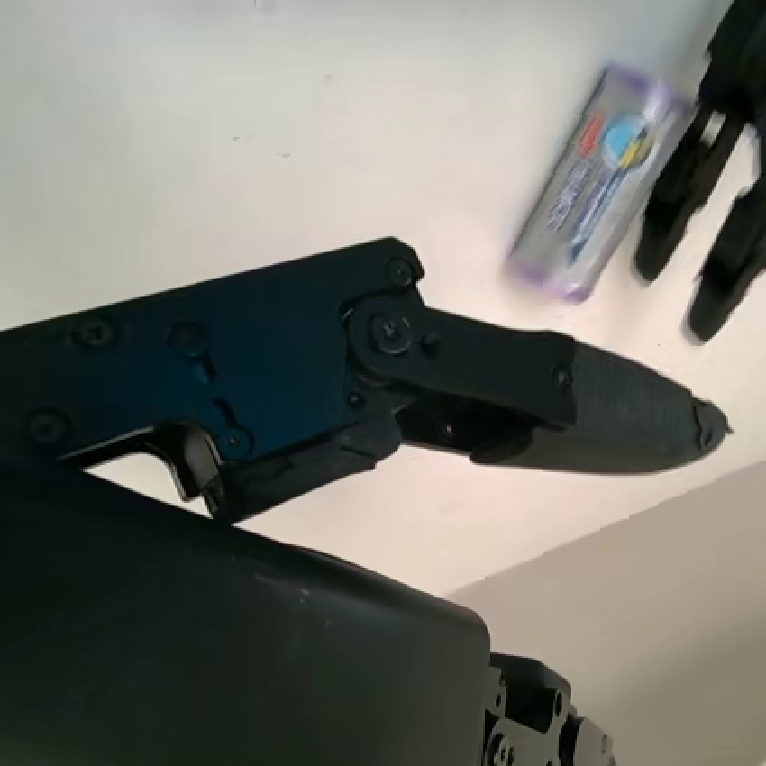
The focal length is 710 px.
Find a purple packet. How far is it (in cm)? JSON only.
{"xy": [601, 179], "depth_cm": 35.0}
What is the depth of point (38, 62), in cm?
23.9
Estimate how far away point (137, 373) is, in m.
0.074
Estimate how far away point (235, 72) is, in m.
0.272
